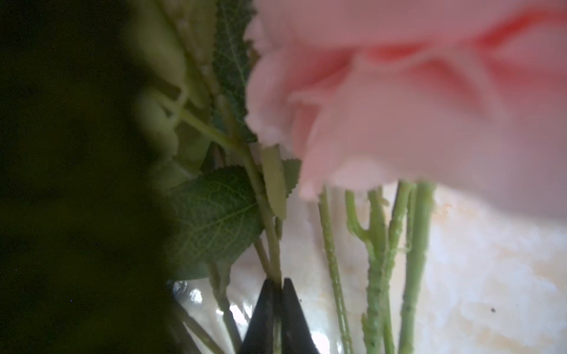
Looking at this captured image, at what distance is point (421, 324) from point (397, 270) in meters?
0.037

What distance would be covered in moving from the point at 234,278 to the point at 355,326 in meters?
0.076

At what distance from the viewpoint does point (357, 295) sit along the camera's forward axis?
115 millimetres

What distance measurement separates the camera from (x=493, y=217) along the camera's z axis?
0.403 feet

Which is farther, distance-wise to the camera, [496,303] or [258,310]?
[496,303]

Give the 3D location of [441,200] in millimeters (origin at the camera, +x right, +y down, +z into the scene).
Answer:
(99, 13, 119)

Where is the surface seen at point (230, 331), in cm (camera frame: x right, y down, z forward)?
(-2.4, 7.7, 10.5)

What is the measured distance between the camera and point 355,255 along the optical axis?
0.374 ft

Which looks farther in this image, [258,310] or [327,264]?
[327,264]

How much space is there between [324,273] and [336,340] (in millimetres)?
39

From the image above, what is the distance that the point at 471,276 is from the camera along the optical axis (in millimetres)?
123

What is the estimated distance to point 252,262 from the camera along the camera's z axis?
0.108m

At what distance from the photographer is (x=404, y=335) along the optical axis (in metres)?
0.119

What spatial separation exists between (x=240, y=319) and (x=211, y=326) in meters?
0.016

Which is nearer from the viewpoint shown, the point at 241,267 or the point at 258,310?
the point at 258,310

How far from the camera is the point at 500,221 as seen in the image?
12.4cm

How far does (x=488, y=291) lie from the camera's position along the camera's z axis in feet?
0.409
